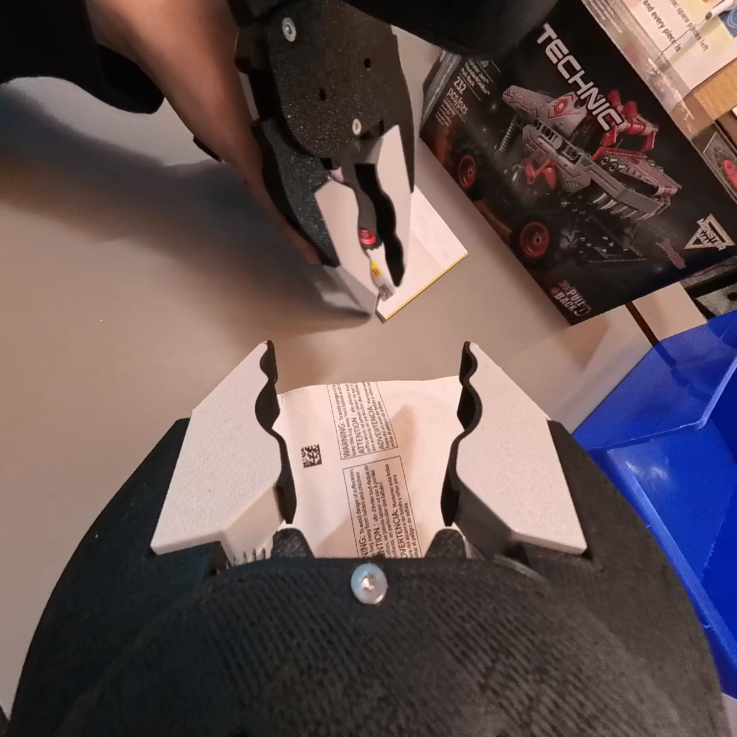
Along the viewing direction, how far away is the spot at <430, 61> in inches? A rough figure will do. About 15 inches
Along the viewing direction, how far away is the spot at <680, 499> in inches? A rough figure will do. About 13 inches
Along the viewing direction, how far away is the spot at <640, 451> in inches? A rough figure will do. About 12 inches
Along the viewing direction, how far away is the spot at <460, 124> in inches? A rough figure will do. About 12 inches
